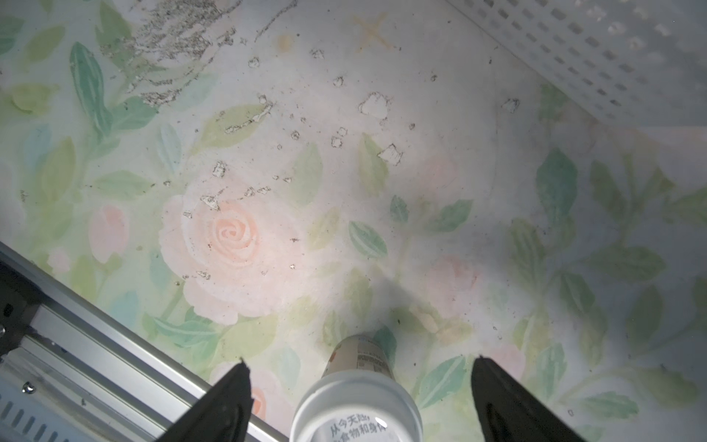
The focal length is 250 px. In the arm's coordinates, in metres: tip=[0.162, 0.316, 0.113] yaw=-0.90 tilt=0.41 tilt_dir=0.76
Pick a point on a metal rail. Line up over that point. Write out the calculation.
Metal rail: pixel (96, 344)
Going straight down, the gripper lands at: (362, 289)
Error right in the image: about -0.220 m
Error up in the image: about -0.047 m
Image right, in the arm's axes = (cos(yaw), sin(yaw)) = (cos(-0.90), sin(-0.90)) = (0.622, -0.783)
Image up, in the arm's axes = (-sin(yaw), cos(yaw)) = (0.783, 0.622)
Move = error right * image right + error up * image up = -0.220 * (0.622, -0.783) + (-0.047) * (0.783, 0.622) = (-0.174, 0.143) m
New position = tip + move = (0.162, 0.316) + (-0.174, 0.143) = (-0.012, 0.459) m
Distance to move = sqrt((-0.174)^2 + 0.143^2) = 0.225 m
Already lined up (within 0.02 m)? 0.225 >= 0.02, so no
